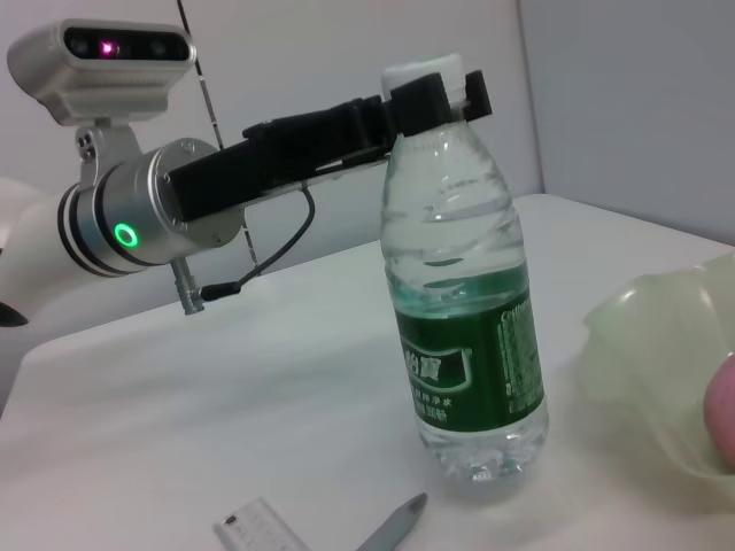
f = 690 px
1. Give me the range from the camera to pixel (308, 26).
0.739m.
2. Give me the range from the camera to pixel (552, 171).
0.815m.
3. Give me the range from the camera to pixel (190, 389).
0.540m.
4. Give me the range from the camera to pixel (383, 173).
0.815m.
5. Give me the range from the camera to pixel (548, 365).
0.463m.
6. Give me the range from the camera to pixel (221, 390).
0.527m.
